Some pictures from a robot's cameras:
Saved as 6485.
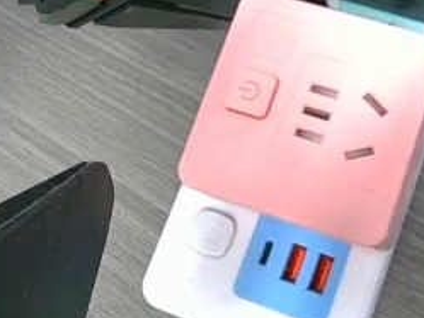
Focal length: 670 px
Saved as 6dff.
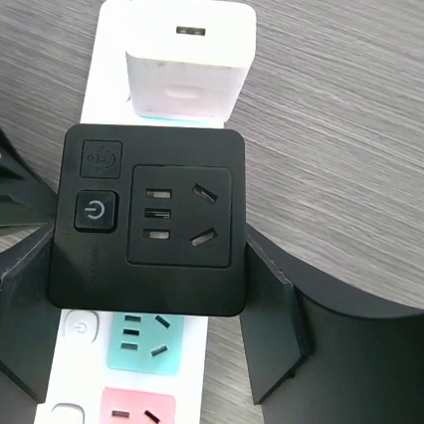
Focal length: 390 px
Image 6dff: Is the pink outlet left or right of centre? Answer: Left
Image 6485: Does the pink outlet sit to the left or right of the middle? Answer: Right
